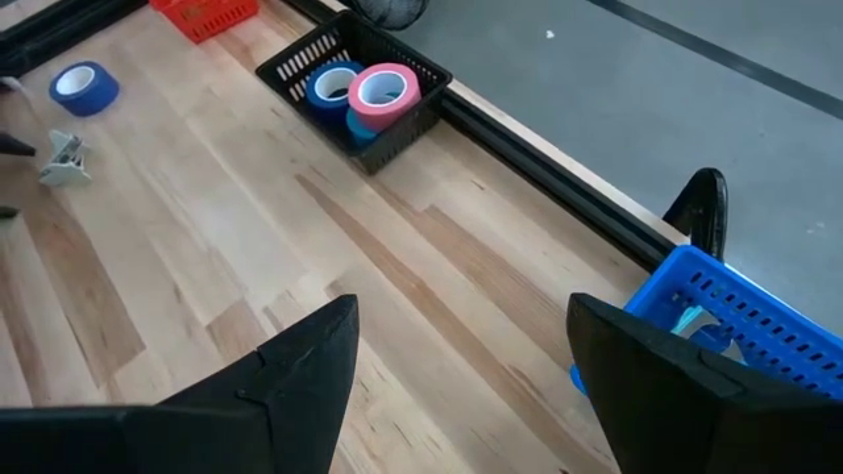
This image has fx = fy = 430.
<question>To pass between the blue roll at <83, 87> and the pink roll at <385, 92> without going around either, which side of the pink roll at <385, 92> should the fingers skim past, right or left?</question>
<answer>left</answer>
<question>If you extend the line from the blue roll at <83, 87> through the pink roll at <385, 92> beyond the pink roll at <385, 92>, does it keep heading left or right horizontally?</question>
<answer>right</answer>
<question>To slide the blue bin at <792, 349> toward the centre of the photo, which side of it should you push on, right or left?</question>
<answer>right</answer>
